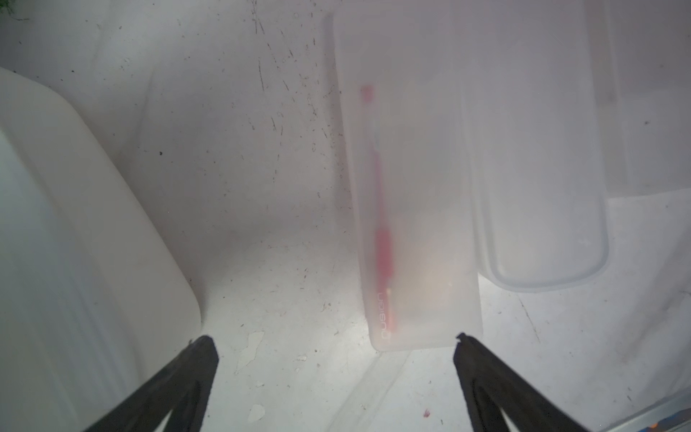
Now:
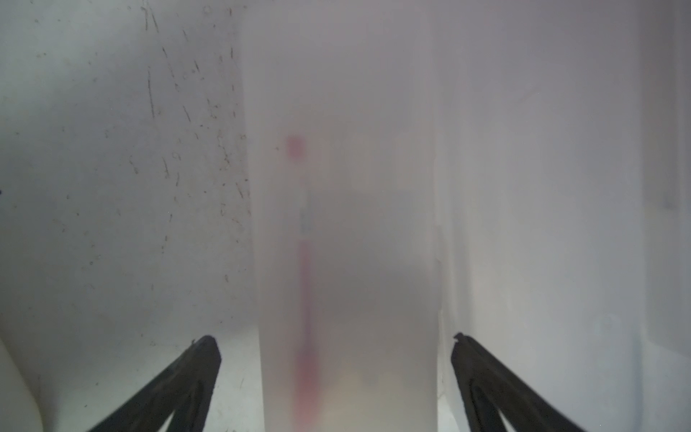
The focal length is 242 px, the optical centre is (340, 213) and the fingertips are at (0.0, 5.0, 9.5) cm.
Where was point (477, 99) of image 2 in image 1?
[483, 49]
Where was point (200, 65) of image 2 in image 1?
[293, 52]
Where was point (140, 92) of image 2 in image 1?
[254, 75]
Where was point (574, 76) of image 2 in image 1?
[547, 29]
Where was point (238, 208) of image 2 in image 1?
[324, 145]
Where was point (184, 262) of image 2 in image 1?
[289, 187]
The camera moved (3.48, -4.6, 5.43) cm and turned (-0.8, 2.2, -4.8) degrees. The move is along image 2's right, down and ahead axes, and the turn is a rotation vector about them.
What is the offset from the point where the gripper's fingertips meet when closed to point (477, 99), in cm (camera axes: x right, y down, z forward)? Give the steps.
Match in image 1: (483, 49)
Lens distortion: small, but non-square pixels can throw off triangulation
Depth by eye ≈ 10.5 cm
Right of the camera ≈ 6.0 cm
Down from the camera ≈ -4.6 cm
Offset = (right, down, depth) - fingertips = (6.0, -4.6, 10.5) - (0.0, 5.0, 9.5) = (6.0, -9.6, 1.0) cm
If I closed now, would that point be between the fingertips? no
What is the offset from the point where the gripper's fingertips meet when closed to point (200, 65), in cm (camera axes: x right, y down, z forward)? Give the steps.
Match in image 1: (293, 52)
Lens distortion: small
Without the rotation = (293, 52) rotated by (0.8, -2.2, 4.8) degrees = (297, 42)
Shift in x = 297 - 200 = 97 px
Pixels from centre = 297 - 340 = -43 px
Depth = (focal length · move right - pixels from centre · move ahead) / shift = (242 · 3.48 - (-43) · 5.43) / 97 = (842.16 - (-233.49)) / 97 = 1075.65 / 97 = 11.1 cm
Right of the camera ≈ -6.4 cm
Down from the camera ≈ -6.3 cm
Offset = (right, down, depth) - fingertips = (-6.4, -6.3, 11.1) - (0.0, 5.0, 9.5) = (-6.4, -11.3, 1.6) cm
If I closed now, would that point be between the fingertips? no
